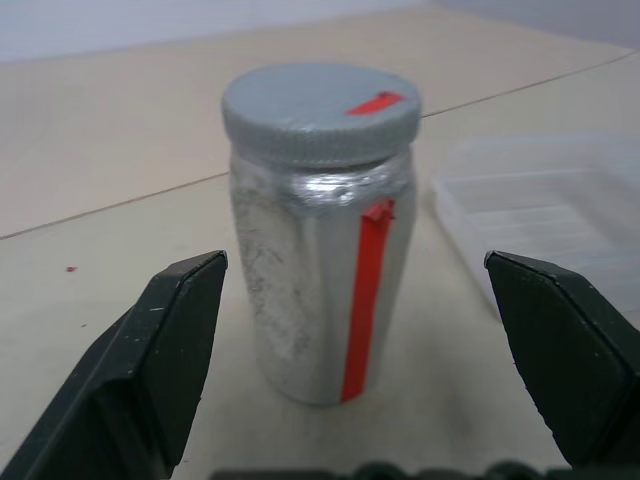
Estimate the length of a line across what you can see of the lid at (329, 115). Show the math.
Real size ≈ 4.8 cm
Endpoints: (222, 113), (420, 118)
Size in pixels = √((420 − 222)² + (118 − 113)²) = 198 px
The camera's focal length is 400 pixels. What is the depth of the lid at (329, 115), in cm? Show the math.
Depth = focal length × real size / size in pixels = 400 × 4.8 / 198 = 9.7 cm
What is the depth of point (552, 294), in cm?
7.6
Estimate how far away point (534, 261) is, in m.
0.090
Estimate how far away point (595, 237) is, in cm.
24.2
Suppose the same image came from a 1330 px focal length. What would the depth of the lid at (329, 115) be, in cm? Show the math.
Depth = focal length × real size / size in pixels = 1330 × 4.8 / 198 = 32.2 cm
